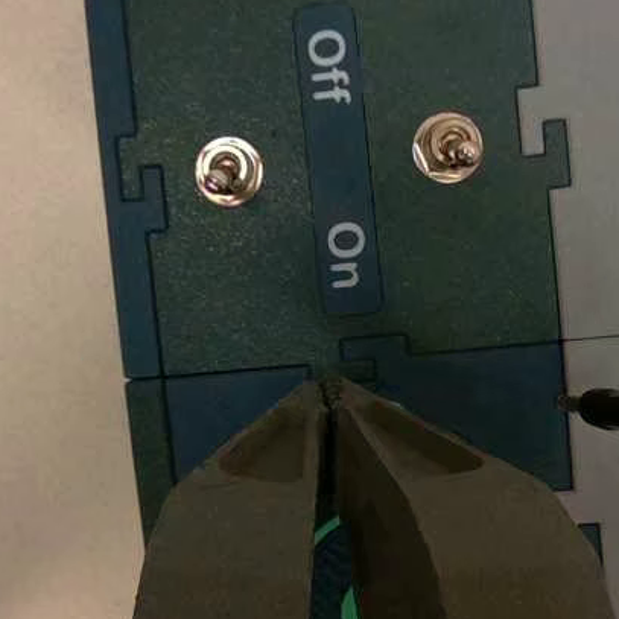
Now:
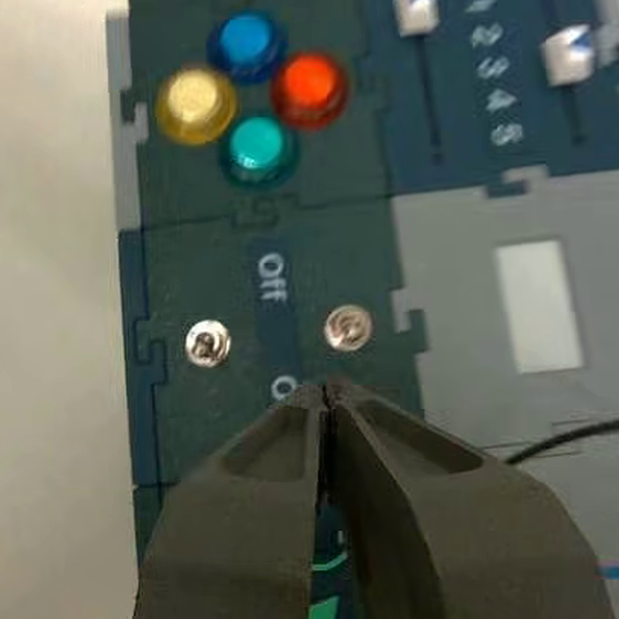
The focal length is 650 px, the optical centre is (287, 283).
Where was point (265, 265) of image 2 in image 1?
[317, 47]
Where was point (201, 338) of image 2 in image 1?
[219, 162]
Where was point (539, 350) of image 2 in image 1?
out of view
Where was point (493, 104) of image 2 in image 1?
out of view
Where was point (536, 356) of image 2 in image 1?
out of view
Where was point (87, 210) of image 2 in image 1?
out of view
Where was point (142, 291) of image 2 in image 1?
[126, 89]
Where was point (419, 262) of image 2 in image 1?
[565, 41]
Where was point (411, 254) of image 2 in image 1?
[554, 28]
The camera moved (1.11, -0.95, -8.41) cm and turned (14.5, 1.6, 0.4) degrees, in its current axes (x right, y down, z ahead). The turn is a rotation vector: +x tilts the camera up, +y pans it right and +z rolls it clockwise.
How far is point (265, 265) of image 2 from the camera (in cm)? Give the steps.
Match in image 1: (317, 47)
Lens distortion: small
Without the rotation = (317, 47) rotated by (-14.5, -1.6, -0.4) degrees = (297, 221)
Shift in y = 221 - 265 = -44 px
Pixels from centre = 221 - 283 = -62 px
Depth = (focal length * move down - pixels from centre * move ahead) / shift = (650 * (-0.95) - (-62) * (-8.41)) / (-44) = (-617.5 - 521.42) / (-44) = -1138.92 / (-44) = 25.9 cm
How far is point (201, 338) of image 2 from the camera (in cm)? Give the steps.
Match in image 1: (219, 162)
Lens distortion: small
Without the rotation = (219, 162) rotated by (-14.5, -1.6, -0.4) degrees = (201, 328)
Shift in y = 328 - 338 = -10 px
Pixels from centre = 328 - 283 = 45 px
Depth = (focal length * move down - pixels from centre * move ahead) / shift = (650 * (-0.95) - 45 * (-8.41)) / (-10) = (-617.5 - (-378.45)) / (-10) = -239.05 / (-10) = 23.9 cm
